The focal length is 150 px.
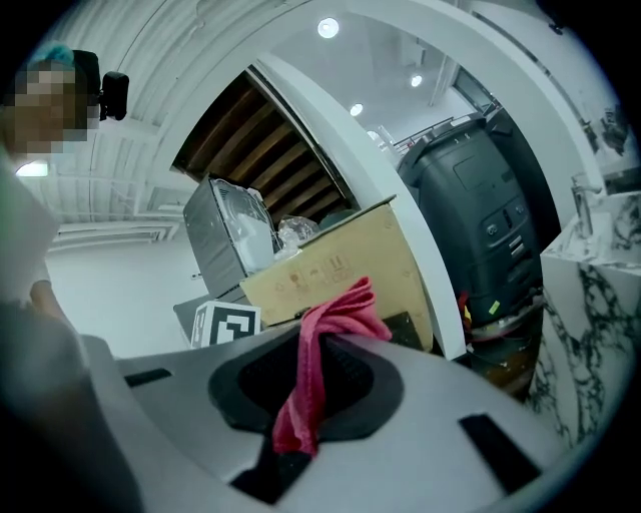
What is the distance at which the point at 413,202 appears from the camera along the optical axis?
0.462 m

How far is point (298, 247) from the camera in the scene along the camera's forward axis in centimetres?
37.2

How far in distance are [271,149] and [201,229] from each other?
1.141 meters

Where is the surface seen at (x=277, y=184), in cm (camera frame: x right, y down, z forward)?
(-46.6, -93.8, 189.1)

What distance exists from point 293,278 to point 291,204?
191.1 centimetres

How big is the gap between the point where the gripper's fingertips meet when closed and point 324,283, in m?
0.271

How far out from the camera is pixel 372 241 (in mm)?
320

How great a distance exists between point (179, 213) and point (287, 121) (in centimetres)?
190.1

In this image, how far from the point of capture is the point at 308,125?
5.032 ft

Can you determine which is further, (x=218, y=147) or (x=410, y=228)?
(x=218, y=147)

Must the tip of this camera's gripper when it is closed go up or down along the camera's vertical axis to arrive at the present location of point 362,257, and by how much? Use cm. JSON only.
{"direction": "up", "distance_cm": 4.8}

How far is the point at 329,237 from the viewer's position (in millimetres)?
343

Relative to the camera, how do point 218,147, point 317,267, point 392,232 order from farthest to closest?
1. point 218,147
2. point 317,267
3. point 392,232

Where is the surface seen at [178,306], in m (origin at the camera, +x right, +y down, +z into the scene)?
(-1.862, 0.712, 1.636)

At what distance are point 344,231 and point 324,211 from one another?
2058 mm

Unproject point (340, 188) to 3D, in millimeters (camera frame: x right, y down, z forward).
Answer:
(384, -934, 2018)

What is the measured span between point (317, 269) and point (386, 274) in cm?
16.3

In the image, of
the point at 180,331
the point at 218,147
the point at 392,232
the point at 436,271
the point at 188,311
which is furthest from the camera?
the point at 188,311

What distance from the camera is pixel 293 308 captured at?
429 mm

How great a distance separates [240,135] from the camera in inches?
48.79

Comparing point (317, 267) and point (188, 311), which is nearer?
point (317, 267)

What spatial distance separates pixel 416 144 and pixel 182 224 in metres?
3.032

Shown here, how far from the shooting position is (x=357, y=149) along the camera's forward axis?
50.7 centimetres

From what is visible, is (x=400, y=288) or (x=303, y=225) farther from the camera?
(x=303, y=225)

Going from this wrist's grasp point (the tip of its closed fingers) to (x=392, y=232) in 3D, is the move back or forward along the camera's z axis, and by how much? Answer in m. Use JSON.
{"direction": "forward", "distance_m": 0.199}

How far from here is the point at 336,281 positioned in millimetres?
364

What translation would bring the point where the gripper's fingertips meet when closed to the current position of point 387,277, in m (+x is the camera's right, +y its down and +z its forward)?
(0.180, -0.001, 0.224)
